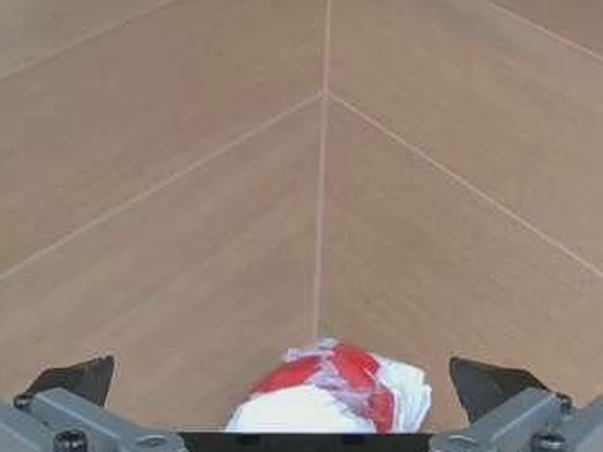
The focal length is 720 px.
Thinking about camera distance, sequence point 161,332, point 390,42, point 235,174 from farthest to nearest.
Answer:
1. point 390,42
2. point 235,174
3. point 161,332

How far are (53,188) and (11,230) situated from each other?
31 mm

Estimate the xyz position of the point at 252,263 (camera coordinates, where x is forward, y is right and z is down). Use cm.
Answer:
(32.5, -2.3, 1.7)

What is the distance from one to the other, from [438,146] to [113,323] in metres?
0.19

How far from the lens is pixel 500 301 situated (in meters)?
0.31

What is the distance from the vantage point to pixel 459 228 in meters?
0.34

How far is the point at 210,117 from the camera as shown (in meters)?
0.39

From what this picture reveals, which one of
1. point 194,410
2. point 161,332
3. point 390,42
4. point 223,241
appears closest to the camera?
point 194,410

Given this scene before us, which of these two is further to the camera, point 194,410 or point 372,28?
point 372,28

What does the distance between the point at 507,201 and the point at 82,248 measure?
20.2 centimetres

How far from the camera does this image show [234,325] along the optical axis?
11.91 inches

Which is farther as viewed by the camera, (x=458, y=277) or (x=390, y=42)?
(x=390, y=42)

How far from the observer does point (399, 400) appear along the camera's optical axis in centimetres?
23.9

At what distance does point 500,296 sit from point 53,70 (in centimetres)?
28.8

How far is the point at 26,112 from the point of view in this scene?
39.5cm

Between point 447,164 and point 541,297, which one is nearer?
point 541,297

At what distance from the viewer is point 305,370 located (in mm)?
239

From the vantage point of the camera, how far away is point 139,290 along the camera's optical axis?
314 mm

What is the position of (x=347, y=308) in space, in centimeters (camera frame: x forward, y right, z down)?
(30.8, 1.9, 3.5)

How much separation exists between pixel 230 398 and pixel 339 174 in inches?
5.22

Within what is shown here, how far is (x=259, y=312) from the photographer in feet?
1.01

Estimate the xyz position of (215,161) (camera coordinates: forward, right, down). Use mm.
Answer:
(369, -45, -34)

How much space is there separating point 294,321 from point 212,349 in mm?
36
